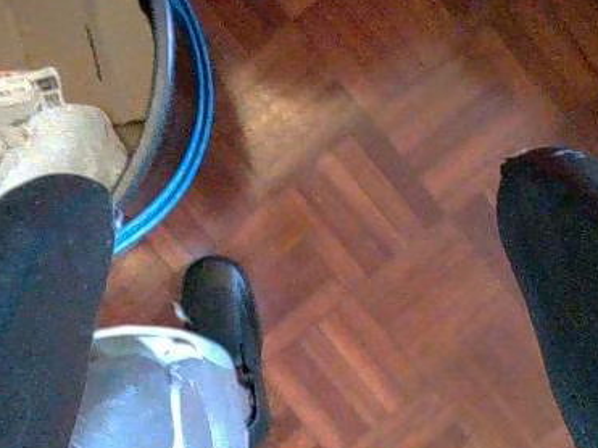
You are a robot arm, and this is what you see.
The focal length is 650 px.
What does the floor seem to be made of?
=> Wood, in parquet blocks
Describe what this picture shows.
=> Two dark gripper fingers reach over a reddish-brown floor, with a curved blue rim at the upper left and a black object beside a whitish, see-through item at the lower left.
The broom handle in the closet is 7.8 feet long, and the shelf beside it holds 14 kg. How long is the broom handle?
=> 7.8 feet
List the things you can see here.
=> A patterned floor, a round blue-rimmed container with cardboard and pale crumpled stuff by it, a black object, a whitish translucent item, and two dark gripper fingers.
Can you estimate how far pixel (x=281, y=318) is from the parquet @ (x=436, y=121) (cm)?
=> 25.9
